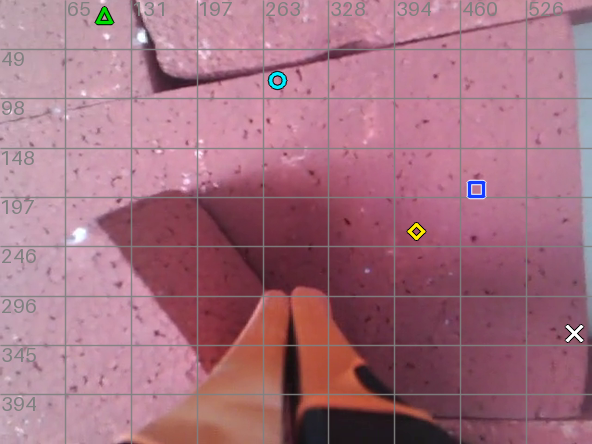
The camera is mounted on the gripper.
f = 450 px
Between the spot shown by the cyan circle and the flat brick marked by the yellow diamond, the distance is 0.06 m.
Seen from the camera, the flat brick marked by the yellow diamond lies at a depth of 0.14 m.
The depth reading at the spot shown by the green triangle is 0.15 m.
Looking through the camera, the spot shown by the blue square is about 0.13 m away.
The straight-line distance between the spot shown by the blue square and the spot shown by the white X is 0.05 m.
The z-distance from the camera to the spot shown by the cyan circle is 0.14 m.
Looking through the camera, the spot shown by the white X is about 0.14 m away.
